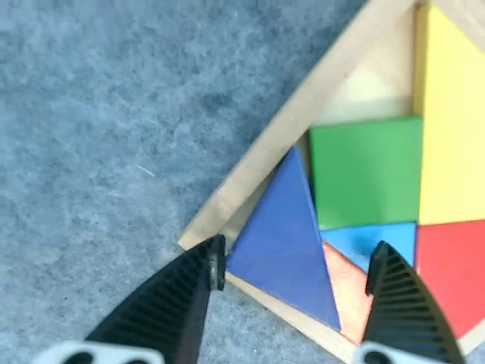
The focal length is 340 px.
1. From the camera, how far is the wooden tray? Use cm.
Looks like 10.9cm.
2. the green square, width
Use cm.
Something like 3.5cm.
